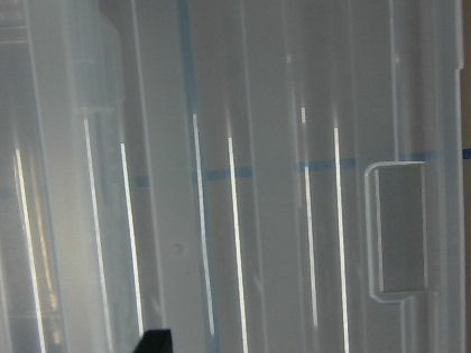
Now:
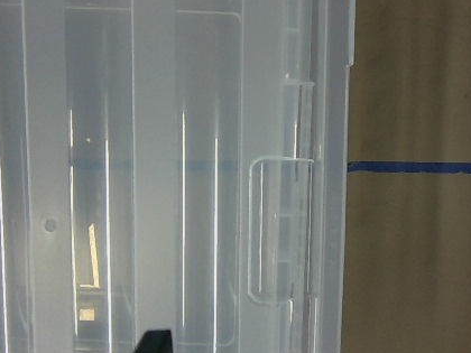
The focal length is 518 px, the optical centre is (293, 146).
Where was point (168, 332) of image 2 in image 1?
on the gripper
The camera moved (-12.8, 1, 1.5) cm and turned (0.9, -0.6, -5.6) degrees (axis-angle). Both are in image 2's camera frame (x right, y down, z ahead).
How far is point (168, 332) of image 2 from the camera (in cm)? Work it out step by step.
Same point in image 1: it moves with the camera, so can't triangulate
Depth ≈ 14.7 cm
